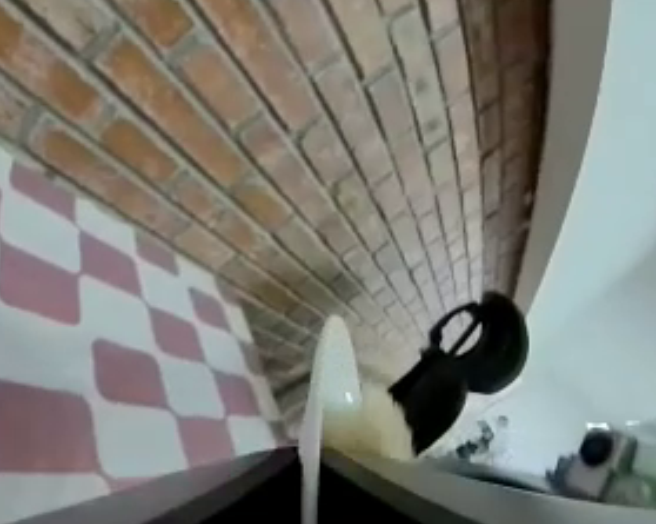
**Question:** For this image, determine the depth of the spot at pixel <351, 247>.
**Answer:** 0.726 m

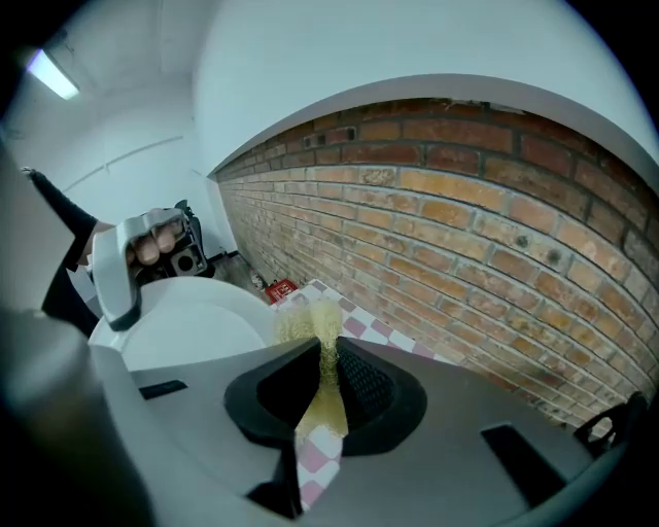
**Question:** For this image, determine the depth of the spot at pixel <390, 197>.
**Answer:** 0.373 m

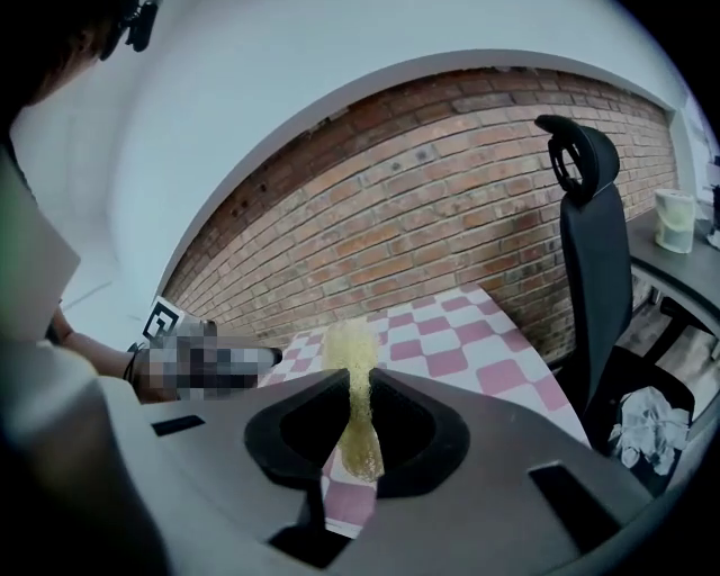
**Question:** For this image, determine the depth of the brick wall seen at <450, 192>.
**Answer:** 0.440 m

